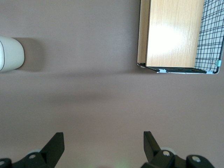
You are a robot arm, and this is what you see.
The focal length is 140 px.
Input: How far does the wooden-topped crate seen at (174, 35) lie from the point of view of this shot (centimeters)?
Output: 40.4 centimeters
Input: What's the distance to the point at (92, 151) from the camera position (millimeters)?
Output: 662 millimeters
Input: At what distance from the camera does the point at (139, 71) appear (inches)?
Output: 23.1 inches
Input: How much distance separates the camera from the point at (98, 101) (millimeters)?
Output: 610 millimeters
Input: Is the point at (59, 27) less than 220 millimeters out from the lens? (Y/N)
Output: N
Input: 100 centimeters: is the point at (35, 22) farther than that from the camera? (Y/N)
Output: N
